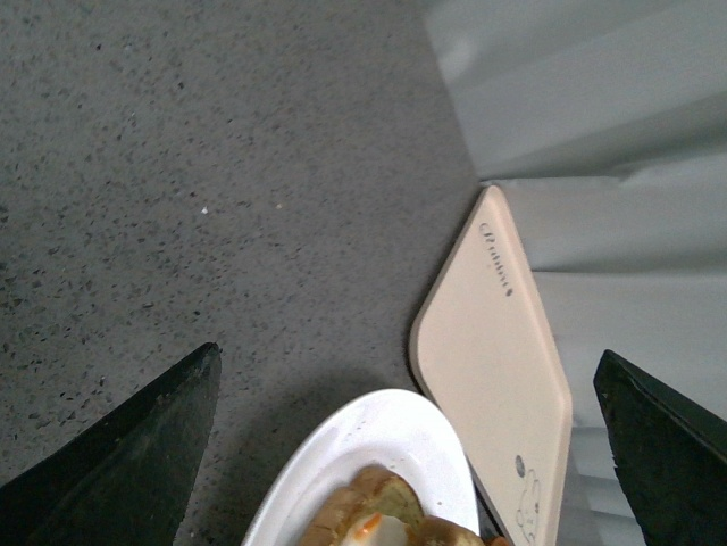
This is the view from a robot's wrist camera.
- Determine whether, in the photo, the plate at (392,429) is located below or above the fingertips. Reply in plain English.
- In the photo, the plate at (392,429) is below the fingertips.
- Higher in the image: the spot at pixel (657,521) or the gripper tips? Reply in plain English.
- The gripper tips are higher in the image.
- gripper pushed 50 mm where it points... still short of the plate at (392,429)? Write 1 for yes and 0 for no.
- 1
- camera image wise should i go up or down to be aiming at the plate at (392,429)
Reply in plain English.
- Move down in the image.
